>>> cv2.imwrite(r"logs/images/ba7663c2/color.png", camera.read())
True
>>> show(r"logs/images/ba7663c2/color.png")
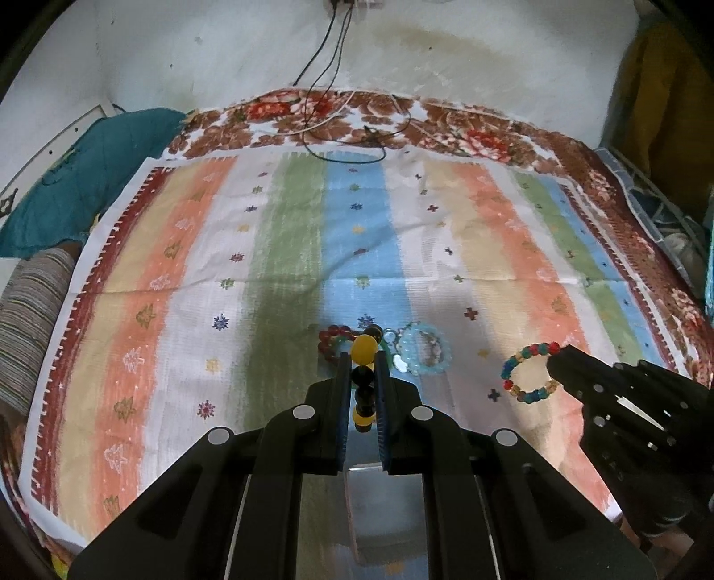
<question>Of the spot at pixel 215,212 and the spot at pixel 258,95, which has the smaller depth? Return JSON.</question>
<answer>{"answer": "spot at pixel 215,212"}</answer>
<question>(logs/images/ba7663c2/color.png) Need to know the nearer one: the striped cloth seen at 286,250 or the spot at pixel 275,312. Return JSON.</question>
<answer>{"answer": "spot at pixel 275,312"}</answer>
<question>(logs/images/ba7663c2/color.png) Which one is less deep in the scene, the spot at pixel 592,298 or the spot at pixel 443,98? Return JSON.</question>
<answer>{"answer": "spot at pixel 592,298"}</answer>
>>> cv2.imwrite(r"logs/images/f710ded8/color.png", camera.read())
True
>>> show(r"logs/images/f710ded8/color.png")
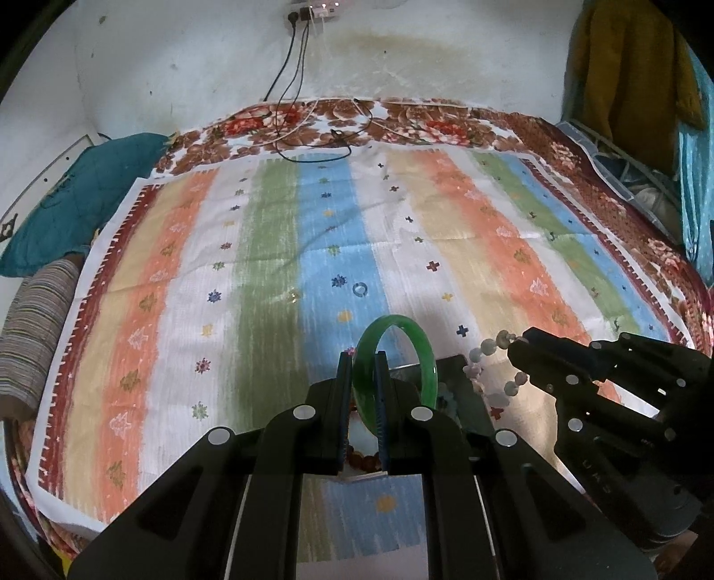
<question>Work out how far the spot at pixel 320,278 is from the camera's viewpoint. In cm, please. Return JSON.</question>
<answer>{"answer_cm": 39.2}</answer>
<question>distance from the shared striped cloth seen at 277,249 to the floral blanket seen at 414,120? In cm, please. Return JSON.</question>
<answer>{"answer_cm": 69.4}</answer>
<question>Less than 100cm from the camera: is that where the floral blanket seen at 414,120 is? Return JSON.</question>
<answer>{"answer": true}</answer>
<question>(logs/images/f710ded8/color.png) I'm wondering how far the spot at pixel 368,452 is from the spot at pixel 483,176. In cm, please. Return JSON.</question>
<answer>{"answer_cm": 68.2}</answer>
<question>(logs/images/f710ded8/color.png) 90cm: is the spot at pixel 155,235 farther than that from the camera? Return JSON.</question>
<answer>{"answer": false}</answer>
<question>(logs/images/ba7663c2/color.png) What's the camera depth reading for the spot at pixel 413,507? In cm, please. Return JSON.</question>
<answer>{"answer_cm": 21.0}</answer>
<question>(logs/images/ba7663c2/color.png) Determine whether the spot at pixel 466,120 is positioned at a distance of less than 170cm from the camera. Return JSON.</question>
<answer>{"answer": true}</answer>
